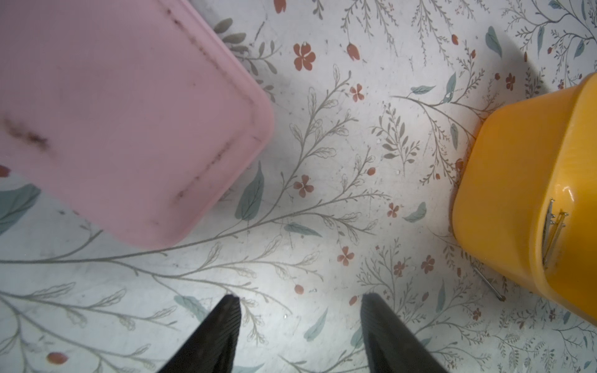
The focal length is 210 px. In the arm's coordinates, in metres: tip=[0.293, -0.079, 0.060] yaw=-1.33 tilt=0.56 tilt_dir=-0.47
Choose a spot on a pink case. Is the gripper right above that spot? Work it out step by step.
Pink case: pixel (137, 117)
Spot straight below the gripper: (271, 263)
Gap right in the image ≈ -0.061 m
Gap up in the image ≈ 0.077 m
Image right, in the arm's axes = (cos(yaw), sin(yaw)) = (cos(-1.33), sin(-1.33)) = (0.238, -0.971)
Image up, in the arm's axes = (-sin(yaw), cos(yaw)) = (0.971, 0.238)
Move = gap right × image right + gap up × image up = -0.061 × (0.238, -0.971) + 0.077 × (0.971, 0.238) = (0.060, 0.078) m
Target = tip + move = (0.293, -0.079) + (0.060, 0.078) = (0.353, -0.001) m
Distance to move = √(0.060² + 0.078²) = 0.098 m
Lined up (within 0.02 m)? 0.098 ≥ 0.02, so no
